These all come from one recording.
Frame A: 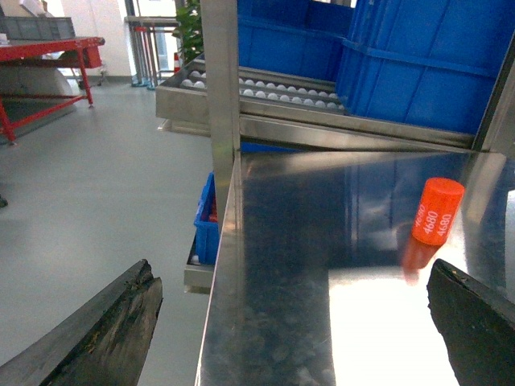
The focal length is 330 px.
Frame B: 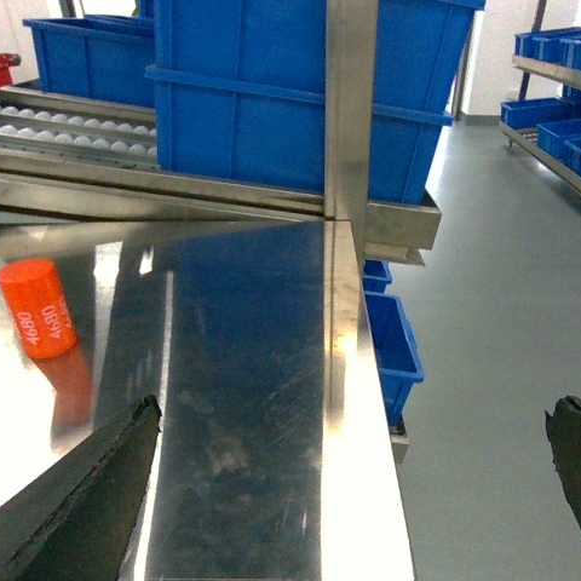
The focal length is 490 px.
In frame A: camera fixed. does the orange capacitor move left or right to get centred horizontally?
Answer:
left
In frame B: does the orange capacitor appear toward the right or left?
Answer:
left
